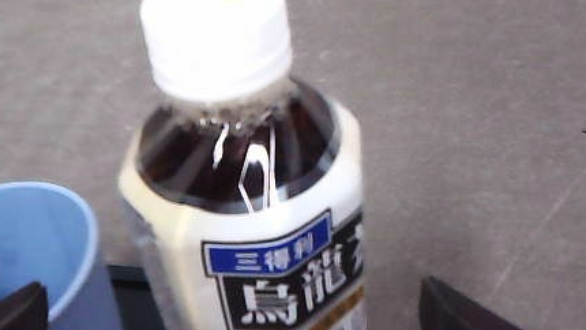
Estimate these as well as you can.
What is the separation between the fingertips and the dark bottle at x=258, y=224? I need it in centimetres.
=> 1.8 cm.
